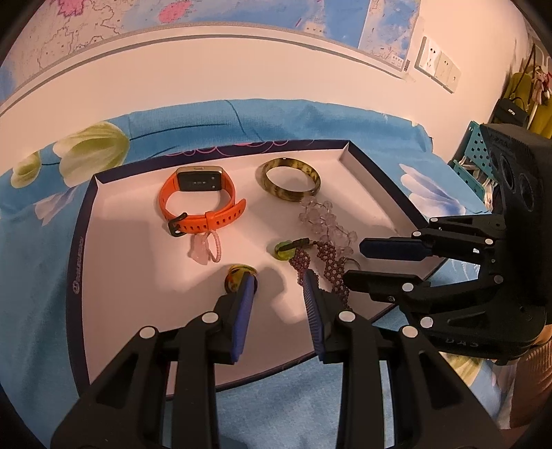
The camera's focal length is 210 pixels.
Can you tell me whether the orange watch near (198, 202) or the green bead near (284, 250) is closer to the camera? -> It looks like the green bead is nearer.
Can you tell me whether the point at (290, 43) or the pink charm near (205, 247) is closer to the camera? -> It looks like the pink charm near (205, 247) is nearer.
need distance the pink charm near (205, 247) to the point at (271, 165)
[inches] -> Straight line: 4.8 in.
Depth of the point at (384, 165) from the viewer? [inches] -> It's 11.3 in away.
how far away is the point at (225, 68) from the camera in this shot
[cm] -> The camera is 21.4 cm from the point at (225, 68).
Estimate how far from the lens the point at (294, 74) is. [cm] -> Roughly 25.4 cm.
